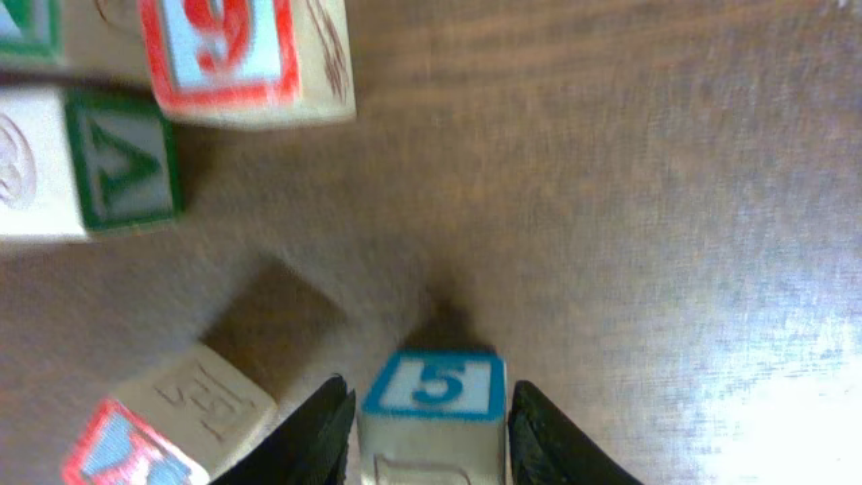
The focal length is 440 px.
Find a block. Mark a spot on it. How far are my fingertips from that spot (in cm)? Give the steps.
Where the fingertips would meet: pixel (426, 401), depth: about 9.5 cm
Block: pixel (433, 418), depth: about 8.2 cm
Forward = object depth - fingertip depth = 8.2 - 9.5 = -1.3 cm
Right of the fingertips: about 0.1 cm
Down from the fingertips: about -0.2 cm
Total distance = sqrt(forward^2 + right^2 + down^2) = sqrt((-1.3)^2 + 0.1^2 + (-0.2)^2) = 1.3 cm
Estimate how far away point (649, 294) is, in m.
0.105
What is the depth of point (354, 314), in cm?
11.8
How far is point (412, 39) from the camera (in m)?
0.104
